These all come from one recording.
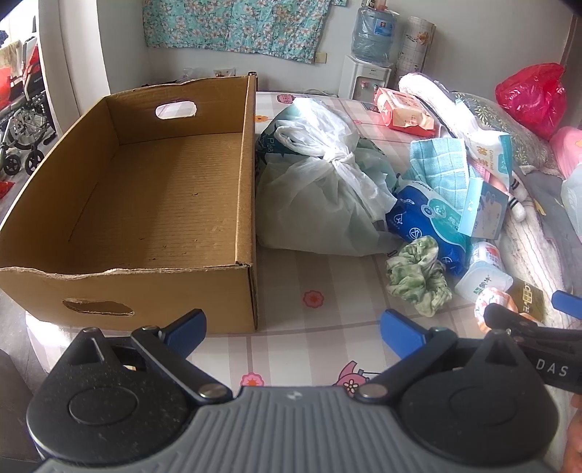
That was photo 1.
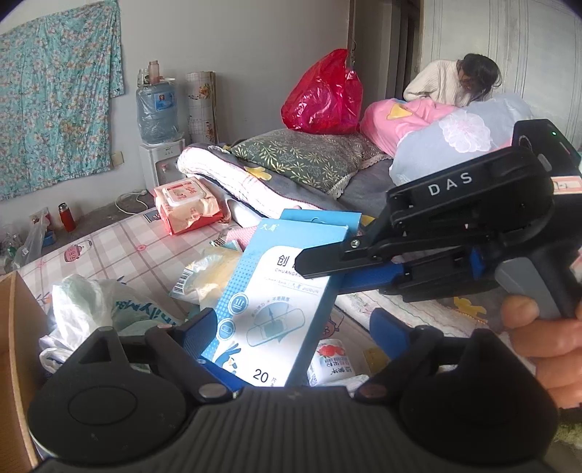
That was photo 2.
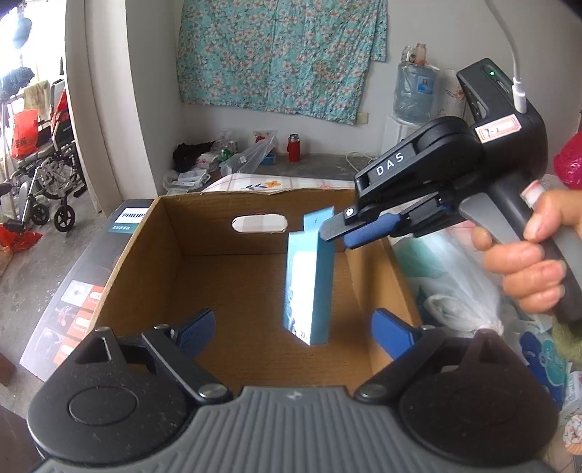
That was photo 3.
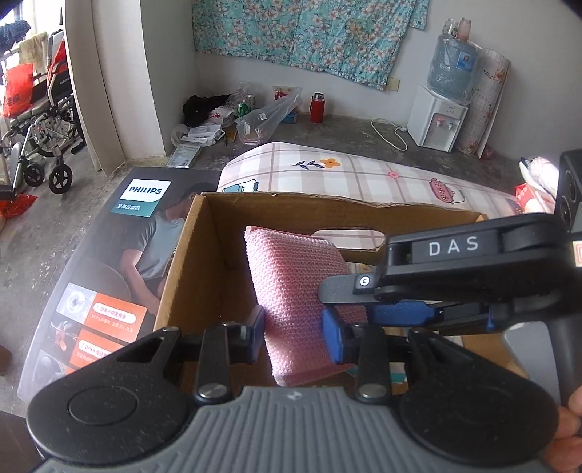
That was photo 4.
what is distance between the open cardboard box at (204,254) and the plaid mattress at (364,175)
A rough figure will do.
0.35 meters

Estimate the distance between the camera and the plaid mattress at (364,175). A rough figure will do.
0.47 meters

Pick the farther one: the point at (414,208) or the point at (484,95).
the point at (484,95)

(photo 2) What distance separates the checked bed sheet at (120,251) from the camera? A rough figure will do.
0.44 meters

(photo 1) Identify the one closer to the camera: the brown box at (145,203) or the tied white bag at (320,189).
the tied white bag

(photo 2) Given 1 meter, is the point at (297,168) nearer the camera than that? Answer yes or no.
yes

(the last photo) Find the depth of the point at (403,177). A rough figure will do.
0.47 meters

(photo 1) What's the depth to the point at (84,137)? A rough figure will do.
0.30 meters

